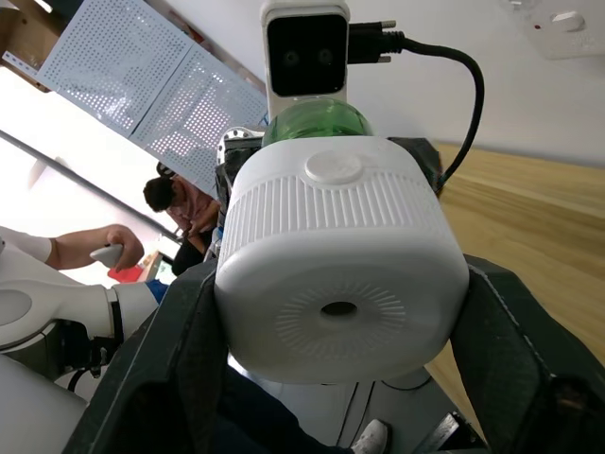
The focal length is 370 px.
* **point (x=334, y=220) depth (from camera):** 7.5 cm.
* **point (x=251, y=367) depth (from camera):** 9.3 cm.
* **point (x=403, y=242) depth (from camera):** 7.1 cm.
* **point (x=561, y=146) depth (from camera):** 43.1 cm.
* **point (x=480, y=296) depth (from camera):** 7.6 cm.
* **point (x=316, y=194) depth (from camera):** 8.2 cm.
